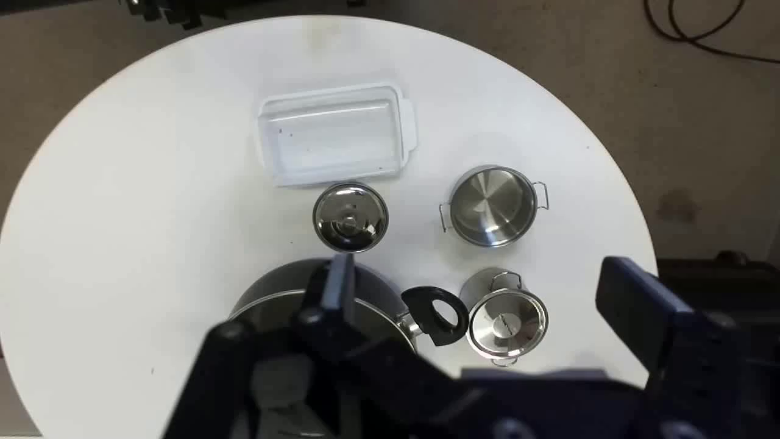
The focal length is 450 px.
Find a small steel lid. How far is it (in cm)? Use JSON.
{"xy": [350, 217], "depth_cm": 55.0}
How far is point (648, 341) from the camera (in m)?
0.132
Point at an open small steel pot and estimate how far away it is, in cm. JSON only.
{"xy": [493, 207], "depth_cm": 53.8}
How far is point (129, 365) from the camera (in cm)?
62.7
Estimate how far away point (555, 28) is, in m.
1.172
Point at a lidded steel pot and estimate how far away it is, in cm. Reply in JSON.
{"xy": [508, 323], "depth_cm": 54.1}
